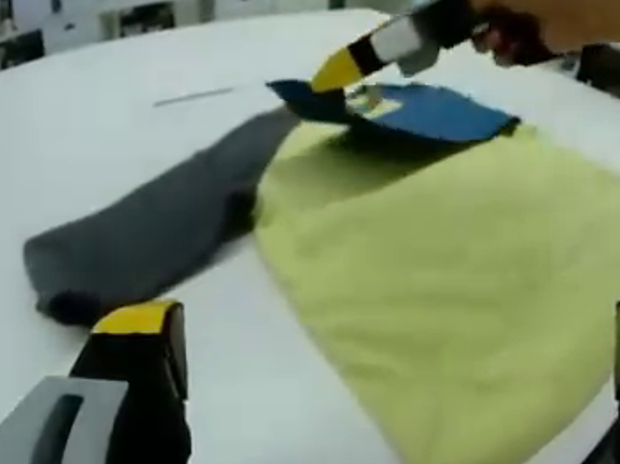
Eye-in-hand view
Taking the spot at pixel column 333, row 204 as the closer one, how much farther is the garment near column 401, row 112 (cm)? 12.0 cm
If I drew a straight line from the garment near column 401, row 112 to the spot at pixel column 333, row 204, how long would it be (cm)? 19.2 cm
Let me know whether the spot at pixel column 597, row 277 is farther from the camera than 34 cm. (yes/no) no
Can you tell how far the spot at pixel column 436, row 422 is from the camera (cm)? 16.7 cm
Depth to the spot at pixel column 114, row 29, please. In cm, please. 208.6 cm
How much further from the camera does the spot at pixel column 461, row 105 appear to be than the spot at pixel column 426, row 222 (cm)? 15.4 cm
How far off is the spot at pixel column 447, row 154 from the spot at pixel column 461, row 105 (cm)? 12.9 cm
How far away from the viewer does the spot at pixel column 447, row 154 sit (cm)? 35.7 cm
